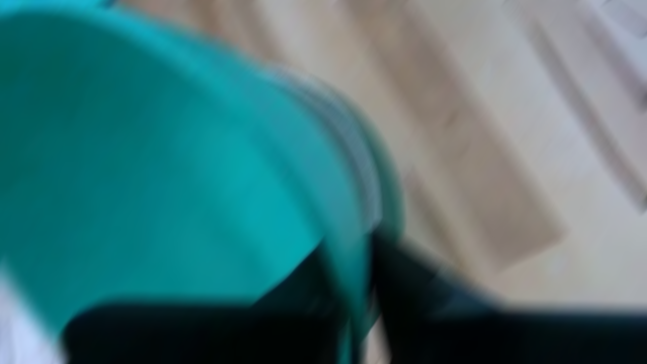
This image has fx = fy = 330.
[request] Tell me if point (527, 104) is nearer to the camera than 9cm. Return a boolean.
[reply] False
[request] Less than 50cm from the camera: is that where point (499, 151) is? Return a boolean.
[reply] True
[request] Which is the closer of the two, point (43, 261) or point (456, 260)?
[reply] Point (43, 261), by the look of it.
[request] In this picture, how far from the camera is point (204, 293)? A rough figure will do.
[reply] Roughly 15cm.
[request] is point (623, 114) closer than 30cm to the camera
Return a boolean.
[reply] True
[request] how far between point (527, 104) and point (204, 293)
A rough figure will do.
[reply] Best guess: 22cm.
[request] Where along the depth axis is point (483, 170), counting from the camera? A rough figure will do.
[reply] 21cm from the camera.
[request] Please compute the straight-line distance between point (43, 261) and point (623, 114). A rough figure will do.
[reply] Best guess: 31cm.
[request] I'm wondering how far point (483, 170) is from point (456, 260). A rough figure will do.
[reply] Looks like 6cm.
